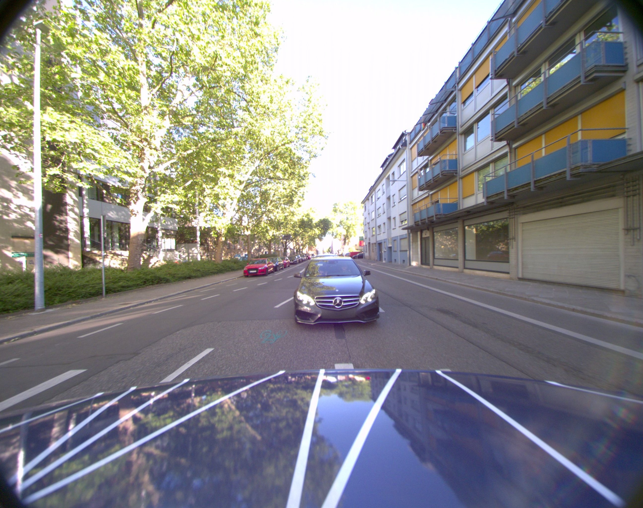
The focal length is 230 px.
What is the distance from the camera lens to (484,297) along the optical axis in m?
8.37

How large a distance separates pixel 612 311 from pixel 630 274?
71.7 inches

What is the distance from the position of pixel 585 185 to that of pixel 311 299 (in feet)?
31.3

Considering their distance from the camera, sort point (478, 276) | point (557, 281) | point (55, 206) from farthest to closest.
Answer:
point (55, 206)
point (478, 276)
point (557, 281)

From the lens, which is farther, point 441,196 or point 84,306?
point 441,196

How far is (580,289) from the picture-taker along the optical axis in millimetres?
7682

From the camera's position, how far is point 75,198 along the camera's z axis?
1529 cm

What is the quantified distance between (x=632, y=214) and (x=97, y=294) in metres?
17.6

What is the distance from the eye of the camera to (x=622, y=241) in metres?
6.60

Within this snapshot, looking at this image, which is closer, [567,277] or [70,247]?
[567,277]

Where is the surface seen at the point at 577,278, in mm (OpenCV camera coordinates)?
(8848, 775, 7838)

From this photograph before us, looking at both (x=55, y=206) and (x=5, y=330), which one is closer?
(x=5, y=330)

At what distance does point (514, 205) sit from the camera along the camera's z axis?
10.2 metres

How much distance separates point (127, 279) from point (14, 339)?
227 inches

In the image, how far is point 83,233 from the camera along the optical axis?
16.7 meters

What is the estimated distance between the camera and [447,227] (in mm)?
16092

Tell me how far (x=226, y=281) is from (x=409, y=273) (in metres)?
13.2

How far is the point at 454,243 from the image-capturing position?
1810cm

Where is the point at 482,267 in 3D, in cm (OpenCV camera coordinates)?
(893, 61, 1260)

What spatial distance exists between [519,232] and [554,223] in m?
1.48

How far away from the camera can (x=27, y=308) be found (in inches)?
264

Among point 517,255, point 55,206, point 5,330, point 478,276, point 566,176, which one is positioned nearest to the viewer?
point 5,330

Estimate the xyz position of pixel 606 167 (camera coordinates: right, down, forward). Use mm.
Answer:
(7932, -2477, 6311)
